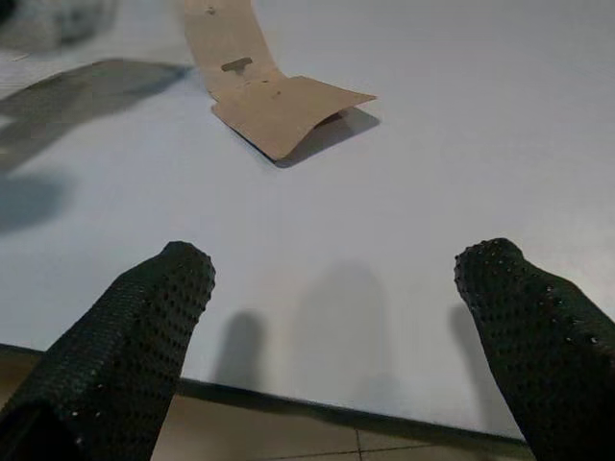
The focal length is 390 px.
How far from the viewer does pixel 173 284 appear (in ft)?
0.240

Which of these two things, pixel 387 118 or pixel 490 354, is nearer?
pixel 490 354

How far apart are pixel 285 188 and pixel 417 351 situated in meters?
0.089

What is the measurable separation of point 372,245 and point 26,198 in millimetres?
156

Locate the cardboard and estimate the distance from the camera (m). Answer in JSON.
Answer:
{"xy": [259, 91], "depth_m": 0.232}

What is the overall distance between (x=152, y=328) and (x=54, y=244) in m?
0.118

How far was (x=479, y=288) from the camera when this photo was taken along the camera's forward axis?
0.266ft

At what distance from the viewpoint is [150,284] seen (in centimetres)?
6.7

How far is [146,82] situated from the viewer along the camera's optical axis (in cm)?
24.6

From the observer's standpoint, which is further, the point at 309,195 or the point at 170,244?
the point at 309,195

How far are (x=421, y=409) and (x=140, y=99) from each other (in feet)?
0.723

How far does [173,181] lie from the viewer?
0.588 feet

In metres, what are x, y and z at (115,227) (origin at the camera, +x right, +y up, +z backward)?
(-0.078, -0.001, -0.160)

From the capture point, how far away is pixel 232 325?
0.415 feet

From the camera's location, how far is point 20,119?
228mm

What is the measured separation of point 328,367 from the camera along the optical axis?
115mm

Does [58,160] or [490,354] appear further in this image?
[58,160]

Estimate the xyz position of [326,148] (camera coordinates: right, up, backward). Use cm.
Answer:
(1.0, 3.8, -19.1)
